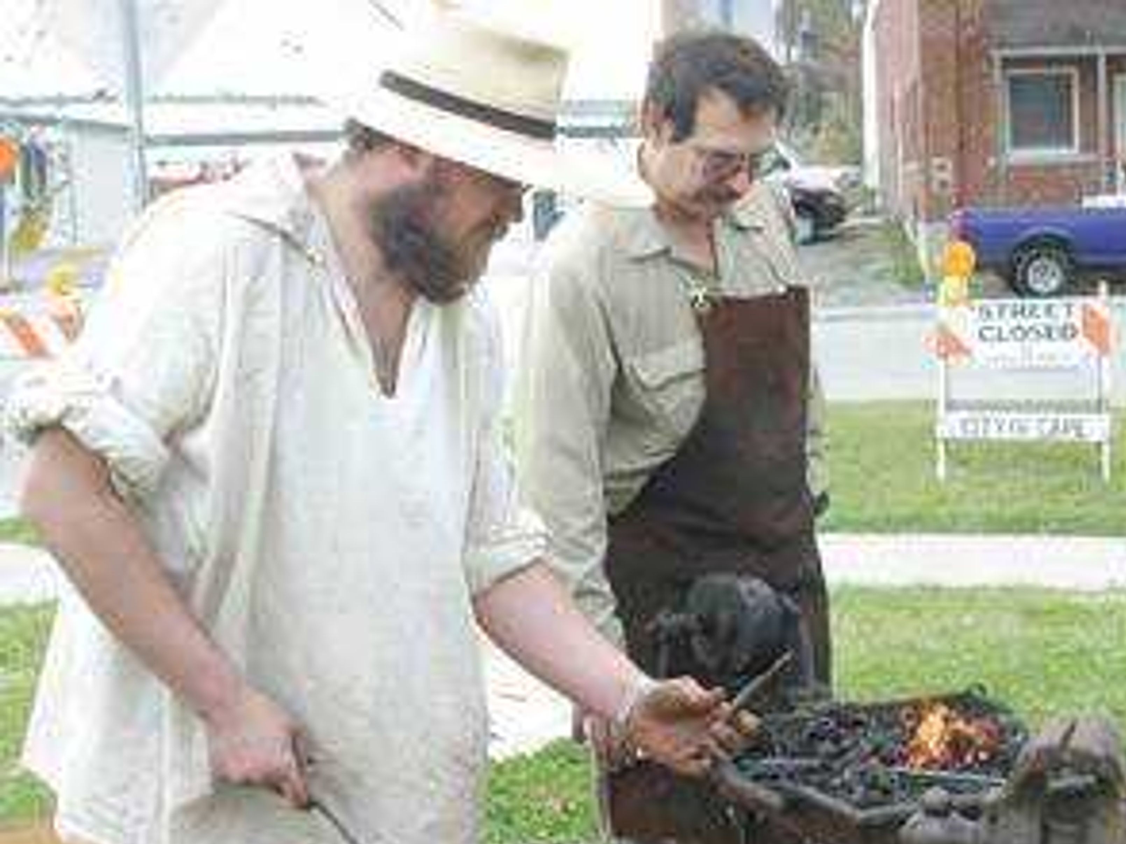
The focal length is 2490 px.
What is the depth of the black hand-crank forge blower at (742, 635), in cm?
365.2
